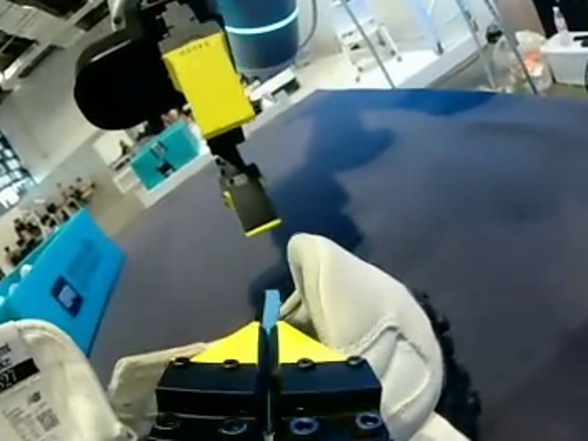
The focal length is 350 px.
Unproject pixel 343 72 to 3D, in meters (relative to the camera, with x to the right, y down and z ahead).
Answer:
(0.588, -1.668, 3.727)

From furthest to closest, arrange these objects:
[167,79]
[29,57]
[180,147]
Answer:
[29,57]
[180,147]
[167,79]

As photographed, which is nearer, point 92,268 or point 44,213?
point 92,268

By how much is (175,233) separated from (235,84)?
53.5cm

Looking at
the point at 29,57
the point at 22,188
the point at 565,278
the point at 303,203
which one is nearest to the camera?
the point at 565,278

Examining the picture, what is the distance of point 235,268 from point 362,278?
0.30 metres

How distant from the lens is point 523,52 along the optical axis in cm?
164.1

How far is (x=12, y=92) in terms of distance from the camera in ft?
18.51

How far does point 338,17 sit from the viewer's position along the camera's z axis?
345.5cm

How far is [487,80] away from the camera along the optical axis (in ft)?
7.01

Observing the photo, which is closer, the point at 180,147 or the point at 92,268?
the point at 92,268

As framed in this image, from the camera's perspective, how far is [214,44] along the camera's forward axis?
12.7 cm

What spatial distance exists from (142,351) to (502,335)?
35.0 centimetres

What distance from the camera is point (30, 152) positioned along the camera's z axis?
20.363 ft

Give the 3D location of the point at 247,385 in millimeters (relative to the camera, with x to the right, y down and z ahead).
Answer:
(-11, 41, 79)

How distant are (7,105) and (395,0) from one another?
8034 mm

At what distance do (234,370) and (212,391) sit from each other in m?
0.01

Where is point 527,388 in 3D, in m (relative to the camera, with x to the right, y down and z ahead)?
(0.116, 0.085, 0.132)

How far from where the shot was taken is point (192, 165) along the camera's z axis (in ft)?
4.82

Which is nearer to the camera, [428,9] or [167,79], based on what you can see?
[167,79]

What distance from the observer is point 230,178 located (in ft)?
0.73

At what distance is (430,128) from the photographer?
1.324 feet

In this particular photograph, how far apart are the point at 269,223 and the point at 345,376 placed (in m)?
0.14
